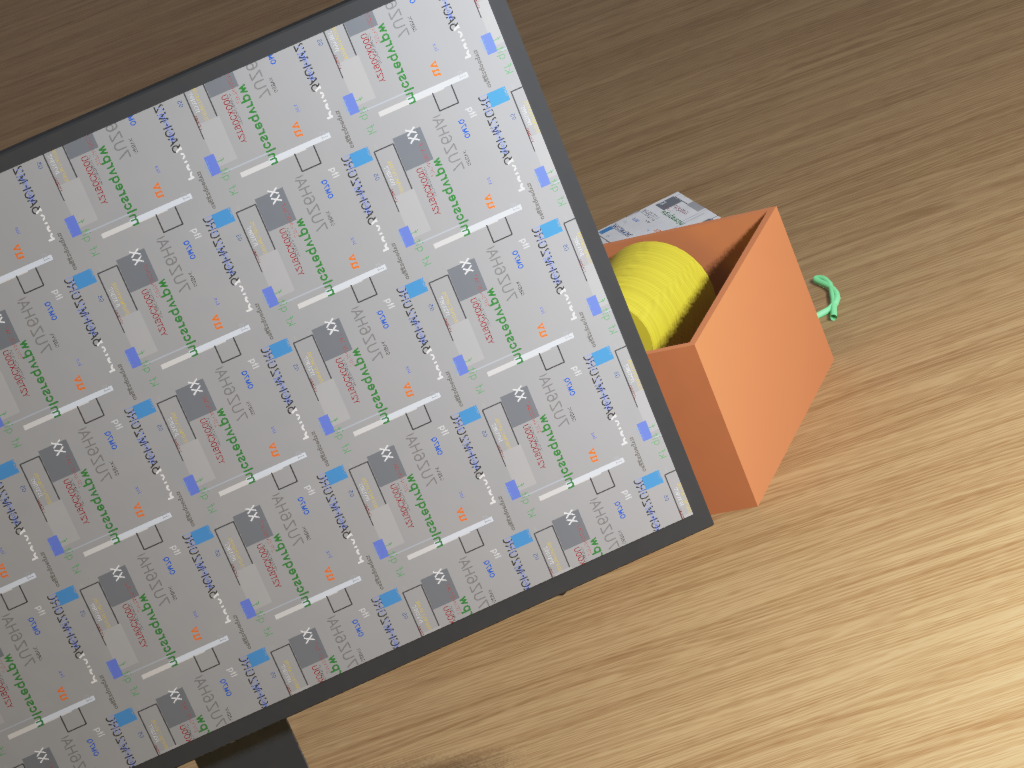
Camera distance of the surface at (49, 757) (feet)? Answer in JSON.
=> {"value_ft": 6.4}
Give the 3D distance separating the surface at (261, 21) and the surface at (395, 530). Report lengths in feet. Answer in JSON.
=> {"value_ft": 6.3}
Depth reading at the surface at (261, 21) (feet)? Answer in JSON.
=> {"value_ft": 12.5}
